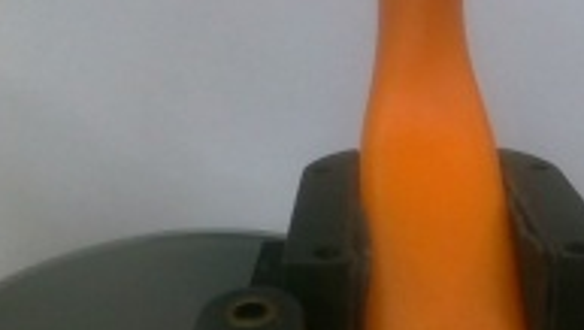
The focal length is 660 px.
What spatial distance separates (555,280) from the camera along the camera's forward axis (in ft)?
0.241

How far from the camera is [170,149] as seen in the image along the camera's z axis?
0.262 m

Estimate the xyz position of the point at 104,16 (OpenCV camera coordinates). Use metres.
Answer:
(-0.090, -0.072, 0.332)

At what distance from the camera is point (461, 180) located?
0.316ft

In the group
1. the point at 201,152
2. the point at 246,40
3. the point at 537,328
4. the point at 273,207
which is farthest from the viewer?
the point at 246,40

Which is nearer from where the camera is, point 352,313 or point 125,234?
point 352,313

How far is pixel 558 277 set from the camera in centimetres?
7.3

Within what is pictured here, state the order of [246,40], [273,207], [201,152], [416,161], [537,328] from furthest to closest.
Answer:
[246,40], [201,152], [273,207], [416,161], [537,328]

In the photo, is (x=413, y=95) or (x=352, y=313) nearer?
(x=352, y=313)

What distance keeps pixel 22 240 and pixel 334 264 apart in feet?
0.635

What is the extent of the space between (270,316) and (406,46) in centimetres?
8.0

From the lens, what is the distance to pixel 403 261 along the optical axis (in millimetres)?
87

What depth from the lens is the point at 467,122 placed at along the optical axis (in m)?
0.112

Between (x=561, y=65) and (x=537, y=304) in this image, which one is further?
(x=561, y=65)

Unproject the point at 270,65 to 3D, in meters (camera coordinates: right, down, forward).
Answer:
(-0.008, -0.043, 0.288)

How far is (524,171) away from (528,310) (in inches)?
1.15

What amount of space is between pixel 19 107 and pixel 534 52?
21.9 cm

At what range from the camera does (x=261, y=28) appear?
30.7 cm

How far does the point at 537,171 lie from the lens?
102 mm

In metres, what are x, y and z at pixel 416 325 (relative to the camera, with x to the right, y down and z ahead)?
(0.015, 0.020, 0.080)

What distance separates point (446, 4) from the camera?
134 millimetres

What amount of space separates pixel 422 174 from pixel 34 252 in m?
0.178
